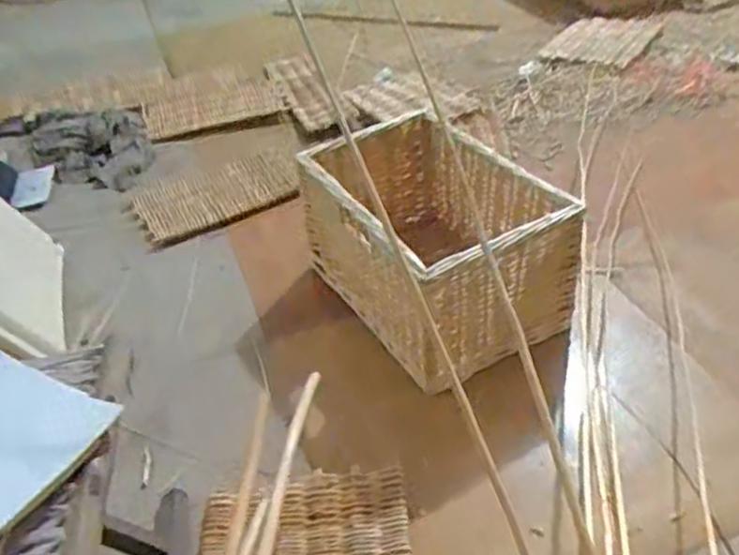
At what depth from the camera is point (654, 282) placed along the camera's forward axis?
47.09 inches

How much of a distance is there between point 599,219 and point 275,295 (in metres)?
0.60

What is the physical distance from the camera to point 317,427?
3.624ft

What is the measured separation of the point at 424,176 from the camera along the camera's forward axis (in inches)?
51.78

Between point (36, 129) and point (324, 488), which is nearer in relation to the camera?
point (324, 488)

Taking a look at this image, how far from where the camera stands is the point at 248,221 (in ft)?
4.55

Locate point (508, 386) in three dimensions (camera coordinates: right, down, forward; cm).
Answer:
(20.9, 16.4, 108.5)

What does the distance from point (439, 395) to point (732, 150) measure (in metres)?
0.84

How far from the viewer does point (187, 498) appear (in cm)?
97.5

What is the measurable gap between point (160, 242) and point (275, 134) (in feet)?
1.56

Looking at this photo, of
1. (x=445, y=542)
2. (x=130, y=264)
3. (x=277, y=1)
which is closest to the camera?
(x=445, y=542)

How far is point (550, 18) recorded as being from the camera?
6.456ft

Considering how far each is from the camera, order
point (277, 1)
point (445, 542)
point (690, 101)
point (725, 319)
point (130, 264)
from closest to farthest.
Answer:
point (445, 542) → point (725, 319) → point (130, 264) → point (690, 101) → point (277, 1)

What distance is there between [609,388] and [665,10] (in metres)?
1.39

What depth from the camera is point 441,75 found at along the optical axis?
1839 millimetres

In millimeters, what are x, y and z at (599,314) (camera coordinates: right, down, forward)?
(363, 58, 1142)

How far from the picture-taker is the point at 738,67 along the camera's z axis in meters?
1.67

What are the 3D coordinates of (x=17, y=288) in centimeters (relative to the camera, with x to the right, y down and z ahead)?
(-58.1, 1.8, 119.6)

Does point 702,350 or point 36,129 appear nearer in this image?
point 702,350

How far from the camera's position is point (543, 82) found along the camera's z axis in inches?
66.44

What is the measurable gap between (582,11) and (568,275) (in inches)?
45.73

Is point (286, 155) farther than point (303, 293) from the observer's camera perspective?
Yes

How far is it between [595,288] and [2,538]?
907 millimetres
